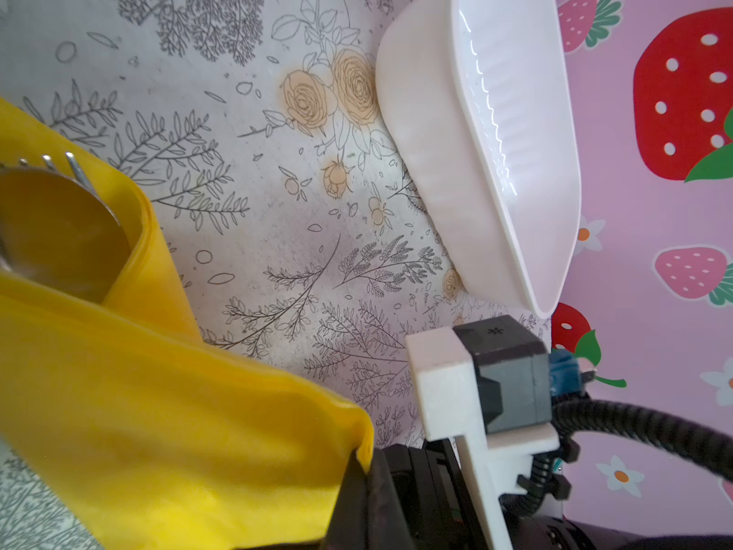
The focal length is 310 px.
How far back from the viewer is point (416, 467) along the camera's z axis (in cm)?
14.9

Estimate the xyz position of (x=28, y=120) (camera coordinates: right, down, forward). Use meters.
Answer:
(-0.097, -0.042, 0.091)

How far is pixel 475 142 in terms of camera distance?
0.16 m

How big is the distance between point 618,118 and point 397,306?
447 mm

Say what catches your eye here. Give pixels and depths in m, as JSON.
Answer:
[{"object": "shiny spoon", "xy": [45, 228], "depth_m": 0.094}]

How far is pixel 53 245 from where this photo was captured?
95 millimetres

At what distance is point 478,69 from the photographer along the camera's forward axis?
27.8 cm

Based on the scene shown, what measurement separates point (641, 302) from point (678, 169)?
169mm

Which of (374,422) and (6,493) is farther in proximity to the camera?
(374,422)

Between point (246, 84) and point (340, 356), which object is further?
point (340, 356)

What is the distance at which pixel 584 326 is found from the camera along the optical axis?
19.74 inches

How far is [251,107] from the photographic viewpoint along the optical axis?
14.7cm

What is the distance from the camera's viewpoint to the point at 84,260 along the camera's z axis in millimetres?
99

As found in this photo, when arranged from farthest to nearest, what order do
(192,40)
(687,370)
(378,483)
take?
(687,370) → (192,40) → (378,483)

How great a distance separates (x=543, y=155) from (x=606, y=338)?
34.3 centimetres

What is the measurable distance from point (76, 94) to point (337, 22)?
13.3 cm

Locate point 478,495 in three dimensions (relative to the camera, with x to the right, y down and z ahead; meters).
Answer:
(0.040, 0.074, 0.107)

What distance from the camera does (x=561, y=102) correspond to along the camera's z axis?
0.880 feet
